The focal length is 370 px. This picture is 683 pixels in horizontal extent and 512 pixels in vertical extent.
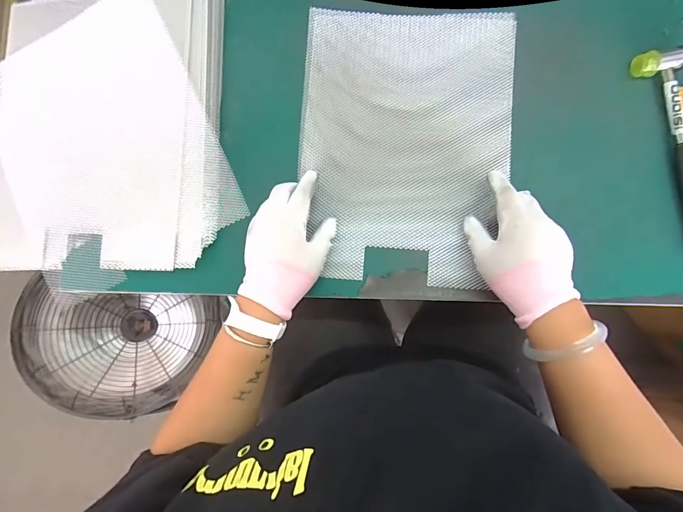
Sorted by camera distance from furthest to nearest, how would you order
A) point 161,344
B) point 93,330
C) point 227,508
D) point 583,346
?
1. point 161,344
2. point 93,330
3. point 583,346
4. point 227,508

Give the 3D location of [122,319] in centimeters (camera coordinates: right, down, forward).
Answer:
(-52.7, 15.2, 89.5)

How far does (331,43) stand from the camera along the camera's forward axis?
1.461 feet

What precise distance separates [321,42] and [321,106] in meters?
0.072

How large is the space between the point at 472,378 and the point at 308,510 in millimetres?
173

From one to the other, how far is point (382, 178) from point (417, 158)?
0.164 ft

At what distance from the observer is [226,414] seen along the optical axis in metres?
0.384

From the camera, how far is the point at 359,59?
1.491 ft

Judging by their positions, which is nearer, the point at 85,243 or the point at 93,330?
the point at 85,243

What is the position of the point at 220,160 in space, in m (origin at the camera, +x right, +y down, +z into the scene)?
(-0.143, -0.113, 0.442)

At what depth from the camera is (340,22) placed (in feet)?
1.475

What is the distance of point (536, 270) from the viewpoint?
1.120 ft

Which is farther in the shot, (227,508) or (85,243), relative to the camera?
(85,243)

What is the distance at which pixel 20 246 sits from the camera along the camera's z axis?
45.2 cm

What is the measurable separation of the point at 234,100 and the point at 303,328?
0.337m

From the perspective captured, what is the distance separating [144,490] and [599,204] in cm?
59.1

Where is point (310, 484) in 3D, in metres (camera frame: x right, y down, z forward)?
(-0.019, 0.141, 0.226)

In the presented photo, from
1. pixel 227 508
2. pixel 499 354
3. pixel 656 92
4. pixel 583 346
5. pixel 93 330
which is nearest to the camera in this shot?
pixel 227 508

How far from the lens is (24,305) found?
0.827 m

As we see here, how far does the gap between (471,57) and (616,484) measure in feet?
1.545

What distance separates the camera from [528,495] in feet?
0.726

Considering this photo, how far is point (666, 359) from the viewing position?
975mm

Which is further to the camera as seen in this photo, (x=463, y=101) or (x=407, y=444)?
(x=463, y=101)
